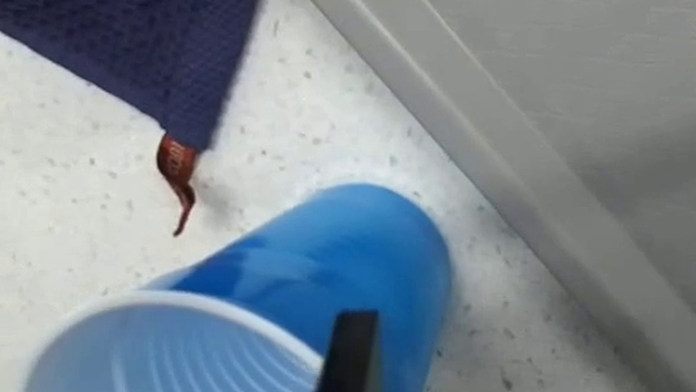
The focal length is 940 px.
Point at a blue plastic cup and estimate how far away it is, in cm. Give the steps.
Position in the image: (195, 351)
Opposite edges: (40, 352), (441, 322)
Size in the image = √((441 - 40)² + (352 - 322)²) = 402 px
Physical size ≈ 10.4 cm
Depth = focal length × physical size / size in the image = 940 × 10.4 / 402 = 24.3 cm
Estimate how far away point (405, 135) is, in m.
0.288
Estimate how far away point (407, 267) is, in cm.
25.7
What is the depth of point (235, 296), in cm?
19.0
